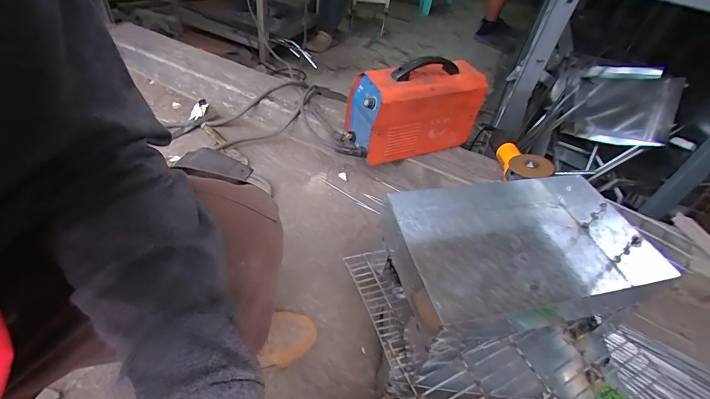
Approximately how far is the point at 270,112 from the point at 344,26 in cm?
167.0

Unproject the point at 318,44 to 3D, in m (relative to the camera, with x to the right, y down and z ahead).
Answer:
(-0.216, -0.907, 2.134)

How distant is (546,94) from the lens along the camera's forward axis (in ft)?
5.653

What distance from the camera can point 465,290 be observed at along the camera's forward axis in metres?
0.523

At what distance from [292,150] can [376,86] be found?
0.396 m

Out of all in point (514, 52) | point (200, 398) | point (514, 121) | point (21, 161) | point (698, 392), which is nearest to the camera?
point (200, 398)

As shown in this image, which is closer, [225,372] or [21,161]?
[225,372]

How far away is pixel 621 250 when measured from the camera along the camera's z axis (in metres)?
0.572

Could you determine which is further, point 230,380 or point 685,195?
point 685,195

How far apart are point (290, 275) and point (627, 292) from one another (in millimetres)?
608

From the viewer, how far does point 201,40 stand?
2.107 meters

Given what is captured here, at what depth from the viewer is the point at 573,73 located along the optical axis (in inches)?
58.73

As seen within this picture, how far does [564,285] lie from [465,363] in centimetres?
18.7

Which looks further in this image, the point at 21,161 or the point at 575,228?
the point at 575,228

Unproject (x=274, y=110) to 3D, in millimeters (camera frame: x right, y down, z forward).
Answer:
(-245, -271, 1105)

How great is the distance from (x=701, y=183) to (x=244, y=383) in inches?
56.39

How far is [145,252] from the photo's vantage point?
0.223m

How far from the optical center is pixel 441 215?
60.5 centimetres

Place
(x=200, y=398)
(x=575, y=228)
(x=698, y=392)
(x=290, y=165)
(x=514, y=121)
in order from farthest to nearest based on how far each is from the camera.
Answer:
1. (x=514, y=121)
2. (x=290, y=165)
3. (x=698, y=392)
4. (x=575, y=228)
5. (x=200, y=398)

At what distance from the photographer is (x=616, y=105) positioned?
1.667m

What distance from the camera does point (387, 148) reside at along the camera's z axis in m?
0.929

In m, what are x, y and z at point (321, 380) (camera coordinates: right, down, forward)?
(-0.062, 0.336, 0.676)

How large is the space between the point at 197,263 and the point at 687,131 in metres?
1.894
